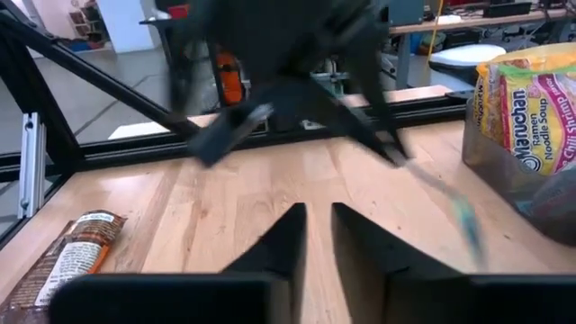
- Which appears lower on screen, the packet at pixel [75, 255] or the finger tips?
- the packet at pixel [75, 255]
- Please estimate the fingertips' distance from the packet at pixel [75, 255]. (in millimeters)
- 301 mm
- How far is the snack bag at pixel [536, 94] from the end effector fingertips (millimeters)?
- 359 mm
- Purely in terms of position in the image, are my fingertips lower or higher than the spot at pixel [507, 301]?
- higher
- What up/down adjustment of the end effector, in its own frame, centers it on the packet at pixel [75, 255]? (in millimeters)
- down 133 mm
